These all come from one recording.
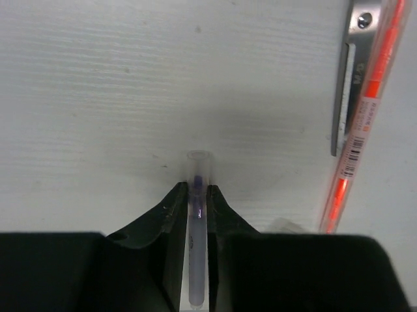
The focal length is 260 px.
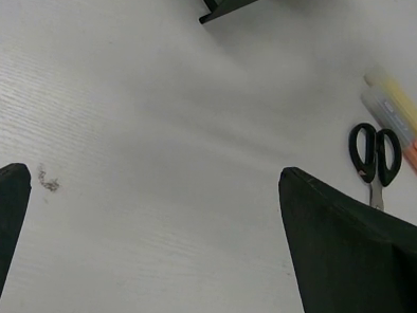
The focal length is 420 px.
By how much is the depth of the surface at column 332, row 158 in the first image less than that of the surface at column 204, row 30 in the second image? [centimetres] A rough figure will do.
23

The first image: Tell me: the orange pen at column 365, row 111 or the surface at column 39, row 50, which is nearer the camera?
surface at column 39, row 50

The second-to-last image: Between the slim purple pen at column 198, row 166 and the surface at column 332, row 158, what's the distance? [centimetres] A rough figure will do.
8

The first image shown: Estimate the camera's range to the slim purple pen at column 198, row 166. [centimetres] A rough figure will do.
15

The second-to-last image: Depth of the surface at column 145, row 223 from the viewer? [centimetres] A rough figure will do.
9

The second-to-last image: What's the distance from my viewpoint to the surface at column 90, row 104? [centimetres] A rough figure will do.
13

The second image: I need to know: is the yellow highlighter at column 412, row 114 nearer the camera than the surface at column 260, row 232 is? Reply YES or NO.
NO.

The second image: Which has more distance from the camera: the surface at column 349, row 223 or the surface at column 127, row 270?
surface at column 127, row 270

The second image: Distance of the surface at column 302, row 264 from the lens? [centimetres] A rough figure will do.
13

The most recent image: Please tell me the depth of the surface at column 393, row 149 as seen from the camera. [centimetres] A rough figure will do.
46

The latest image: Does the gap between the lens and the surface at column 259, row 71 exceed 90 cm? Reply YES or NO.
NO.

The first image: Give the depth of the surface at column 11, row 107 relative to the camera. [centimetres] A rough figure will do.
13

